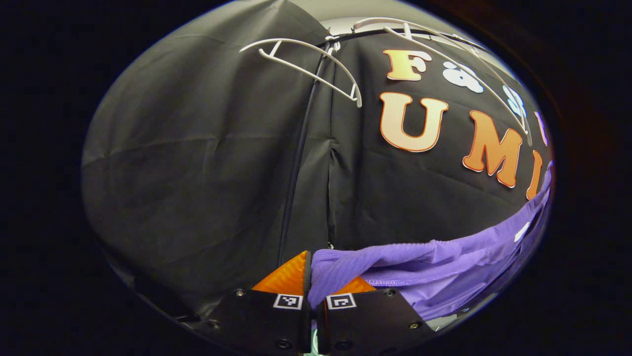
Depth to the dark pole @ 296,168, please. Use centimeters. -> Roughly 37.1 cm from the viewpoint.
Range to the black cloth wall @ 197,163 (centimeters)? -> Somewhere near 33.6 cm.
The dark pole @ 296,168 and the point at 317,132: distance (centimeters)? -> The distance is about 50.5 cm.
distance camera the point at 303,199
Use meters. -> 0.778 m, roughly.
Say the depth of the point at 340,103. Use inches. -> It's roughly 32.5 in from the lens.
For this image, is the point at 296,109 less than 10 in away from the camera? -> No.
